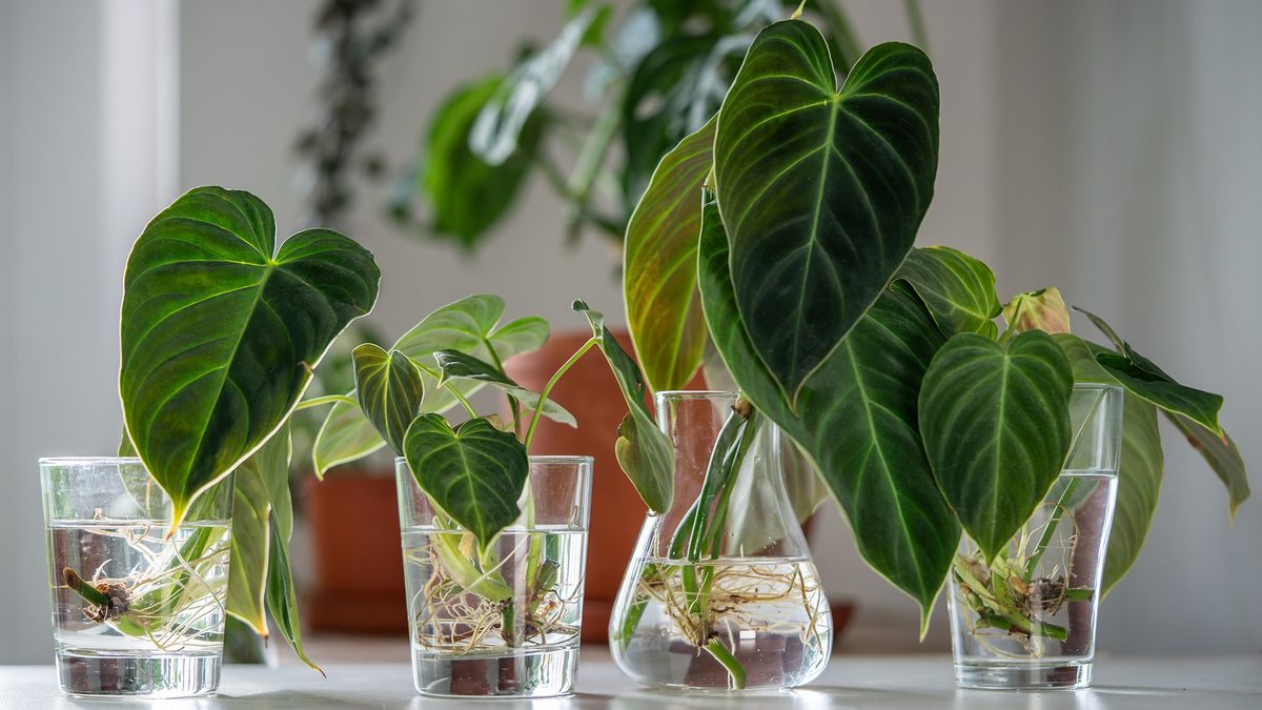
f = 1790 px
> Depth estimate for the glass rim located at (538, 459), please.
about 70.8 centimetres
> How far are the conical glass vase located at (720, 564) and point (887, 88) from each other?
about 20.3 centimetres
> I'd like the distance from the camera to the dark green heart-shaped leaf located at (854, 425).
about 67.8 centimetres
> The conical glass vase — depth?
about 73.3 centimetres
